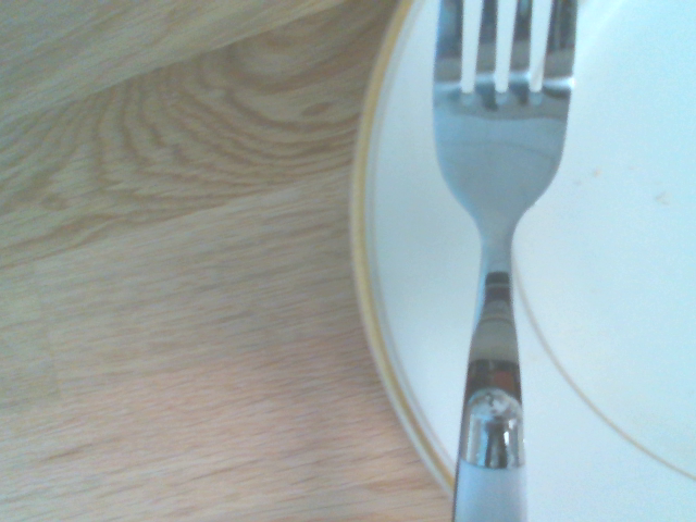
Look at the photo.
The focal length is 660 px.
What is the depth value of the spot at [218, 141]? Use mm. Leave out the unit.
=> 222
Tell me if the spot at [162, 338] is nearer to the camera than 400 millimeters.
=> Yes
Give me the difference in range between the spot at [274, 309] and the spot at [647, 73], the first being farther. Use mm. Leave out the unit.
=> 33
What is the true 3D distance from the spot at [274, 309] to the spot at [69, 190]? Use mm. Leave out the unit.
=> 86
